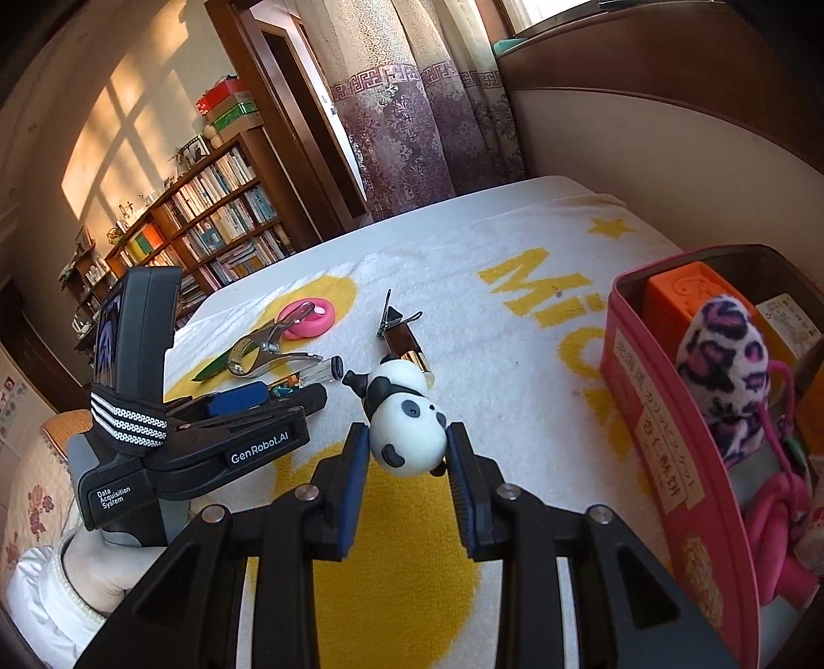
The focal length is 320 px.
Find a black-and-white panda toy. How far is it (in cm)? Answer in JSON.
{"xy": [407, 428], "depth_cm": 10.4}
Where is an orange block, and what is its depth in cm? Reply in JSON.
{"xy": [662, 319], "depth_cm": 11.8}
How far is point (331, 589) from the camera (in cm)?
12.5
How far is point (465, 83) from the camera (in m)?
0.57
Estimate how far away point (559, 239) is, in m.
0.28
